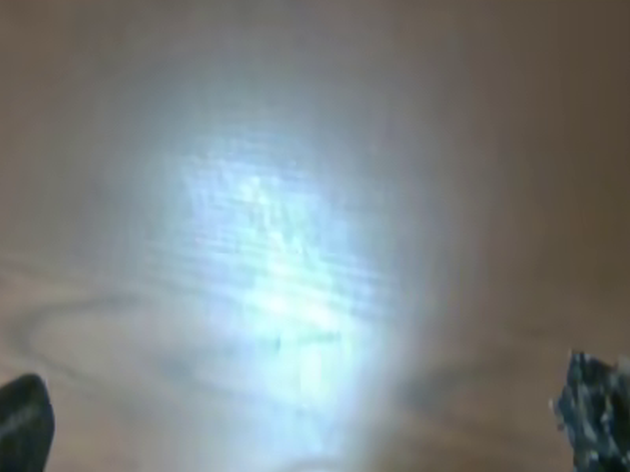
Question: For the point at (539, 159) and the point at (329, 340), which is farther from the camera? Reply in plain English.
Answer: That's the point at (329, 340).

Question: How far off is the point at (459, 82) from whoever took this picture, in centimeters? Reply in plain English.
Answer: Roughly 19.9 cm.

Question: what is distance of the point at (194, 213) to the camera
(Unit: centimeters) Reply in plain English.
Answer: It's 24.2 cm away.

